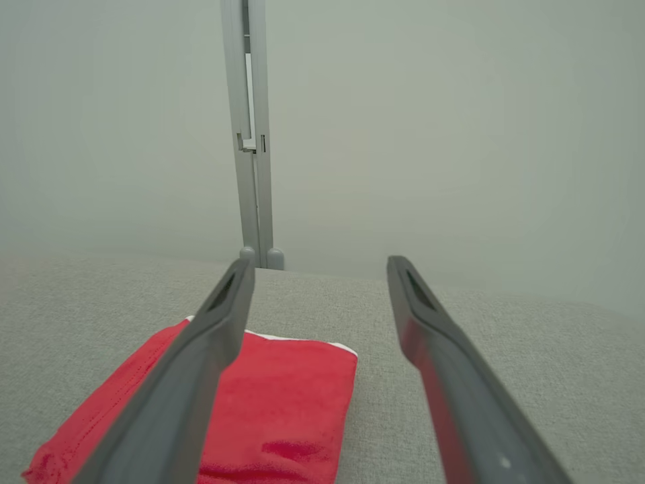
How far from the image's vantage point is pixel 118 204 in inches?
30.63

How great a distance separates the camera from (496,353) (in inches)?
12.79

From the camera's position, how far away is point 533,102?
1.974 ft

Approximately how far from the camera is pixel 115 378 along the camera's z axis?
0.706ft

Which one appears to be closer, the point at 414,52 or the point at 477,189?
the point at 414,52

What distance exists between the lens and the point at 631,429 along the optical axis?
0.847 feet

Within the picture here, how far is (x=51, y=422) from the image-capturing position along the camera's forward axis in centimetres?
23.1

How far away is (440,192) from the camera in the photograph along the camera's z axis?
0.69m

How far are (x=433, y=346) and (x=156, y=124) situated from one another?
0.77m

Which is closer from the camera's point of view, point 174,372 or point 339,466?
point 174,372

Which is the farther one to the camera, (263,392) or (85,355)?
(85,355)

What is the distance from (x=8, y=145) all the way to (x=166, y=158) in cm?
41.5

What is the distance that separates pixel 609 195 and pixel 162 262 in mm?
829

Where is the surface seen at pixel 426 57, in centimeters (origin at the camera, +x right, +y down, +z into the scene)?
(18.5, -32.7, 58.8)

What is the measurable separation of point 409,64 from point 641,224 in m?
0.57

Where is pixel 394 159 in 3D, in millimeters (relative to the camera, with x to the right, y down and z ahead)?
(142, -165, 669)

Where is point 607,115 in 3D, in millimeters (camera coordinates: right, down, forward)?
(513, -227, 598)

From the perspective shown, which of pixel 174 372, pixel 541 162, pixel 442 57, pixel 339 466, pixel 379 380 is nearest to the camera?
pixel 174 372

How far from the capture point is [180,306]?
36.1 centimetres

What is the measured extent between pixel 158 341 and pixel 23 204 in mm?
875

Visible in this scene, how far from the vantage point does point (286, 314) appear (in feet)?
1.18

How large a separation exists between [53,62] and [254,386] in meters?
0.83

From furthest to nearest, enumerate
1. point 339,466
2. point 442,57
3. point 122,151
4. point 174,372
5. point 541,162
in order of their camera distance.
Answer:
1. point 122,151
2. point 541,162
3. point 442,57
4. point 339,466
5. point 174,372
